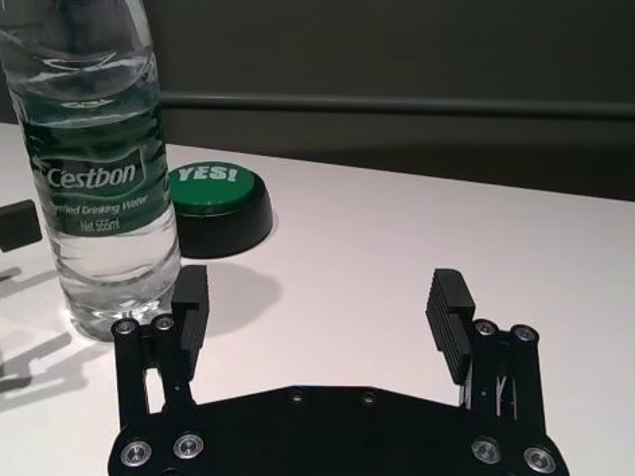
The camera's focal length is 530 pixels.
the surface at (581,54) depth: 77.2 centimeters
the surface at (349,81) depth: 83.4 centimeters
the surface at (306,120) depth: 86.9 centimeters
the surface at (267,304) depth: 31.2 centimeters
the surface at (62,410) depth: 24.4 centimeters
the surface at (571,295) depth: 32.8 centimeters
